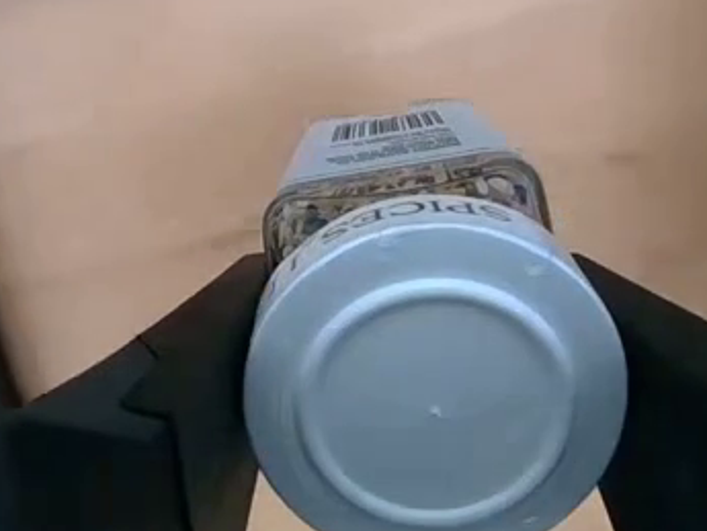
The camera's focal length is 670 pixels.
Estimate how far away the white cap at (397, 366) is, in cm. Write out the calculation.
True size ≈ 4.3 cm
Opposite edges: (248, 366), (624, 366)
Size in the image = 624 - 248 = 376 px
Distance from the camera = focal length · true size / size in the image = 670 · 4.3 / 376 = 7.7 cm
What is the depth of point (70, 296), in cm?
23.2
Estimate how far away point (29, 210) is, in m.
0.226
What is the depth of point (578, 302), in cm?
7.5
